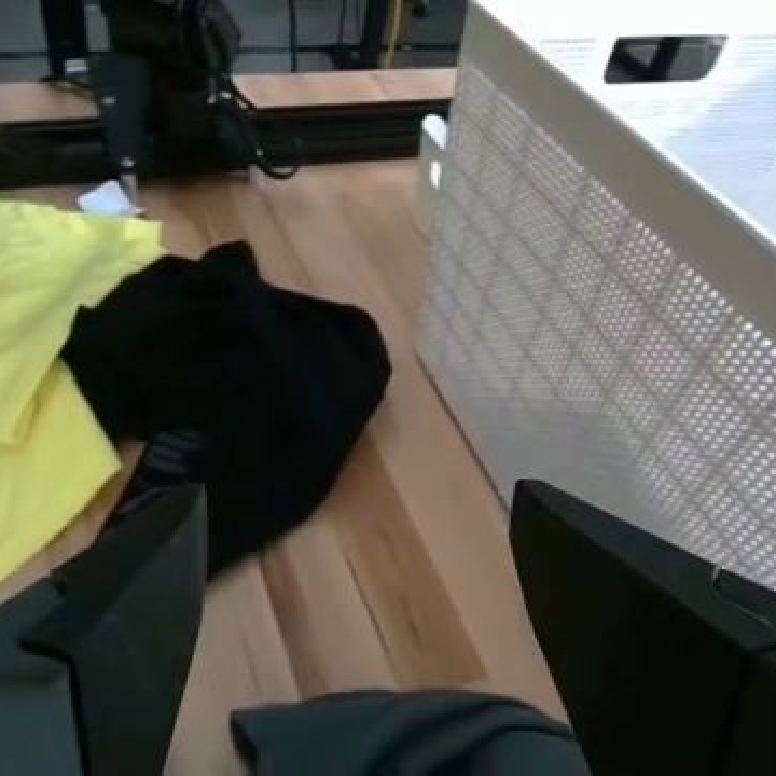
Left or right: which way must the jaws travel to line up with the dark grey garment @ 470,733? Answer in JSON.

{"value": "right"}

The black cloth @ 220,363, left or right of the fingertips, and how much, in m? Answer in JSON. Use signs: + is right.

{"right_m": -0.059}

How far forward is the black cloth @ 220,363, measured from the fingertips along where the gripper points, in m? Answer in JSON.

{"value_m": 0.275}

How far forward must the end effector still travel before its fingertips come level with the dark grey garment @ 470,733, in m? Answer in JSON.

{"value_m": 0.101}

